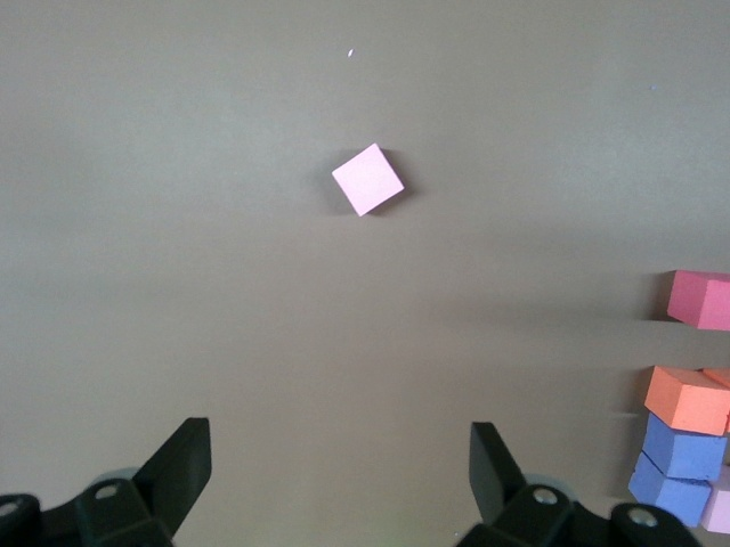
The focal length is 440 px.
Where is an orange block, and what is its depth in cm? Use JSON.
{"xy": [688, 399], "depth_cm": 53.0}
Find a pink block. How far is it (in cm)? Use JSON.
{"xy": [368, 181], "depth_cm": 50.1}
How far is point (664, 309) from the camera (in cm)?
56.8
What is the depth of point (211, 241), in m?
0.594
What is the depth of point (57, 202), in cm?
60.0
